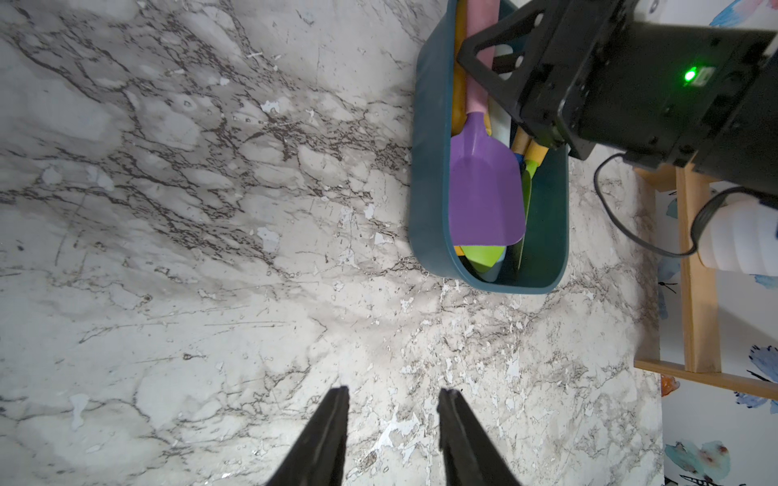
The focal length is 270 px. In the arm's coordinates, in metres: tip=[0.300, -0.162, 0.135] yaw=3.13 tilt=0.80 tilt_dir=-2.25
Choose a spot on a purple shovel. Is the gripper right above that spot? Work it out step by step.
Purple shovel: at (487, 221)
Where the gripper would land: (301, 342)
Error right in the image ≈ 0.125 m
Error up in the image ≈ 0.085 m
Image right, in the arm's axes = (cos(yaw), sin(yaw)) = (cos(3.13), sin(3.13)) = (-1.000, 0.012)
Image up, in the arm's axes = (-sin(yaw), cos(yaw)) = (-0.012, -1.000)
Move = error right × image right + error up × image up = 0.125 × (-1.000, 0.012) + 0.085 × (-0.012, -1.000) = (-0.126, -0.084) m
Goal = tip + move = (0.300, -0.162) + (-0.126, -0.084) = (0.174, -0.246) m
Distance to move = √((-0.126)² + (-0.084)²) = 0.151 m
Lined up (within 0.02 m)? 0.151 ≥ 0.02, so no
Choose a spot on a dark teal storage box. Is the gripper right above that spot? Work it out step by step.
Dark teal storage box: at (544, 258)
Where the gripper would land: (301, 342)
Error right in the image ≈ 0.225 m
Error up in the image ≈ 0.064 m
Image right, in the arm's axes = (cos(yaw), sin(yaw)) = (cos(3.13), sin(3.13)) = (-1.000, 0.012)
Image up, in the arm's axes = (-sin(yaw), cos(yaw)) = (-0.012, -1.000)
Move = error right × image right + error up × image up = 0.225 × (-1.000, 0.012) + 0.064 × (-0.012, -1.000) = (-0.226, -0.061) m
Goal = tip + move = (0.300, -0.162) + (-0.226, -0.061) = (0.074, -0.223) m
Distance to move = √((-0.226)² + (-0.061)²) = 0.234 m
Lined up (within 0.02 m)? 0.234 ≥ 0.02, so no
